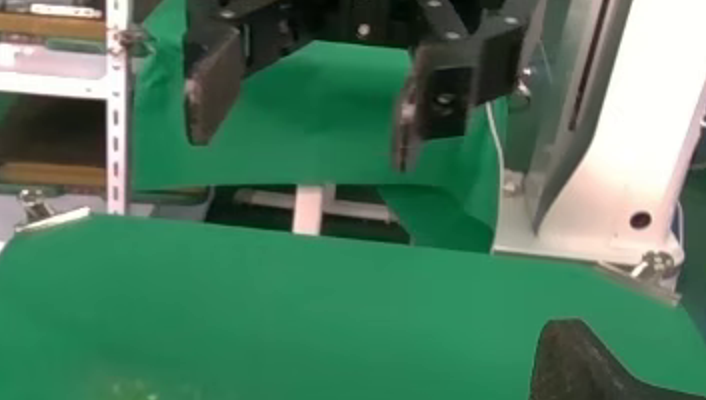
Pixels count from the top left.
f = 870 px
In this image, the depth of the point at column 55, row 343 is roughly 0.629 meters.
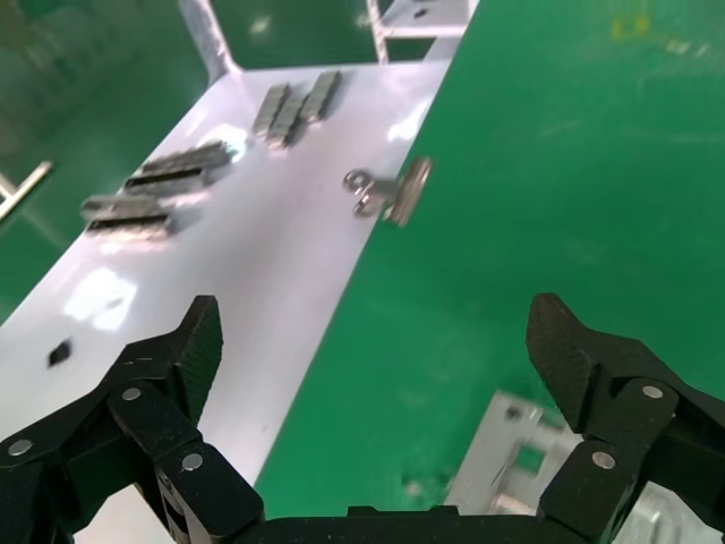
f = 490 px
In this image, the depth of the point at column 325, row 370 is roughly 0.316 meters.
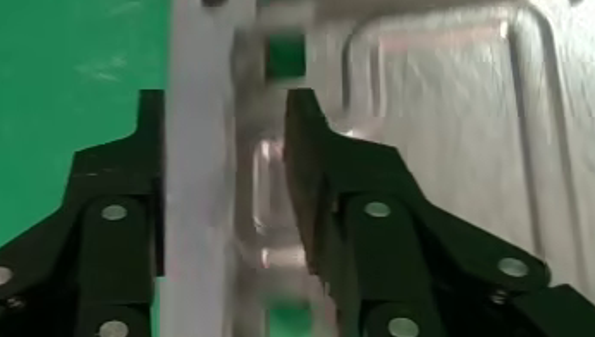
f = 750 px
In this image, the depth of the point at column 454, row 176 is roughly 0.198 meters.
